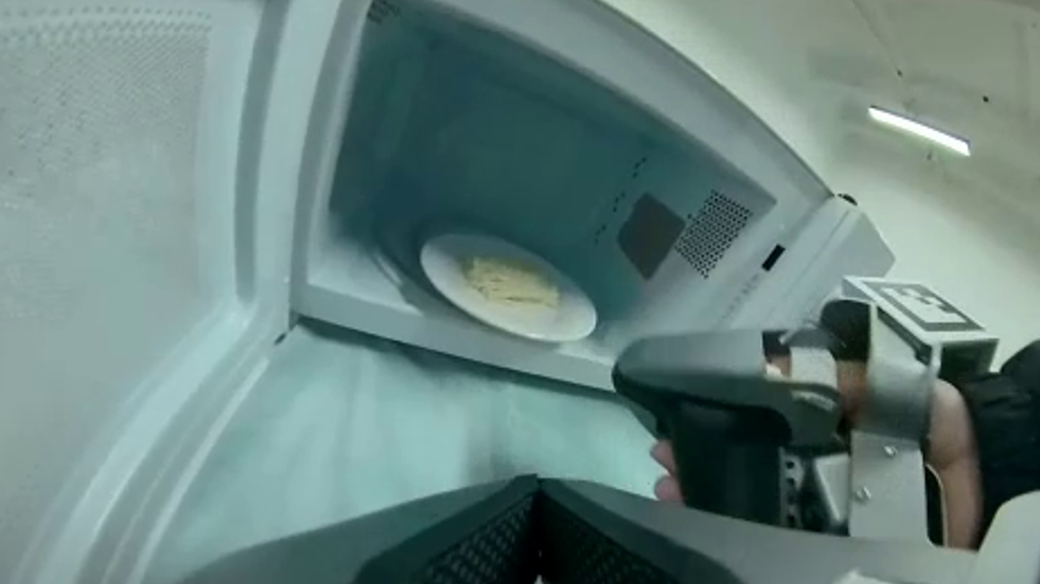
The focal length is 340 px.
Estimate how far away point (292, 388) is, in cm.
17.1
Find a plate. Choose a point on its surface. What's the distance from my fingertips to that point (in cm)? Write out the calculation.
Where the fingertips would meet: at (564, 467), depth ~ 11.0 cm
Plate: at (443, 253), depth ~ 27.4 cm
Ahead = object depth - fingertip depth = 27.4 - 11.0 = 16.4 cm
Right of the fingertips ~ -8.9 cm
Down from the fingertips ~ -10.2 cm
Straight-line distance = sqrt(ahead**2 + right**2 + down**2) = sqrt(16.4**2 + (-8.9)**2 + (-10.2)**2) = 21.3 cm
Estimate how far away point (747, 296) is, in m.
0.250
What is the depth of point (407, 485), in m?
0.169
